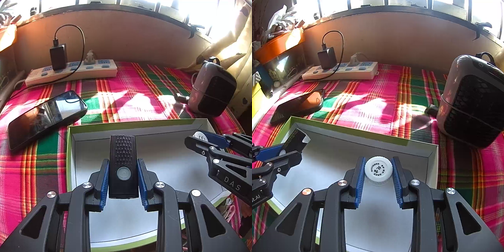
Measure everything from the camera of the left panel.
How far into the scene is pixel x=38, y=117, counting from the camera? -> 16.8 centimeters
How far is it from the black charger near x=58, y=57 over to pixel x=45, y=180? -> 27.1 centimeters
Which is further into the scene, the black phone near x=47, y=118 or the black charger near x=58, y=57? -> the black charger
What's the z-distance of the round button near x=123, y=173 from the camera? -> 10.3 centimeters
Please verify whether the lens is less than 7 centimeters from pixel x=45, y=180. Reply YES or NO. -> NO
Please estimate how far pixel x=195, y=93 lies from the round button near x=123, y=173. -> 23.0 centimeters
